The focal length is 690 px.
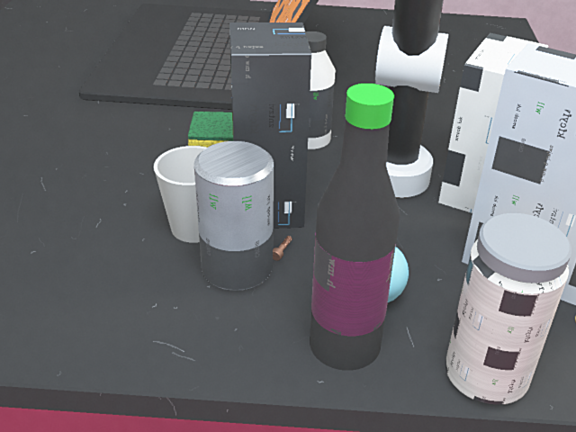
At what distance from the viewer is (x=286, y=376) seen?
1.803 feet

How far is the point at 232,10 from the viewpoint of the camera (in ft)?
3.77

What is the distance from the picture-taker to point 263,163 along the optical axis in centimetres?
57.3

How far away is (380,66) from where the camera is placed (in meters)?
0.67

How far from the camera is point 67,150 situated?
81.1 cm

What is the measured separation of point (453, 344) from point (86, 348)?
29.4 cm

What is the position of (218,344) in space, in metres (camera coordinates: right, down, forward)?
(-0.058, 0.106, 0.576)

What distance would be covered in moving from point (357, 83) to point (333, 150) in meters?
0.19

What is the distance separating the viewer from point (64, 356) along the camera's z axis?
56.3cm

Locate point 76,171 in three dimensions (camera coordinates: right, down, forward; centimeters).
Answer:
(-23.3, -4.9, 77.7)

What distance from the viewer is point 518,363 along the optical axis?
0.49 meters

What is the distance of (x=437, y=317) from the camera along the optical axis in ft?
1.98

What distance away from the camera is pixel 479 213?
0.62 metres

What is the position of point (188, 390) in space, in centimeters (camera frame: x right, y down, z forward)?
(-7.7, 13.4, 53.8)

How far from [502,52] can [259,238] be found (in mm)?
305

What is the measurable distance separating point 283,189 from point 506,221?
250 mm

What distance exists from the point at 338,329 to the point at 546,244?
0.17m
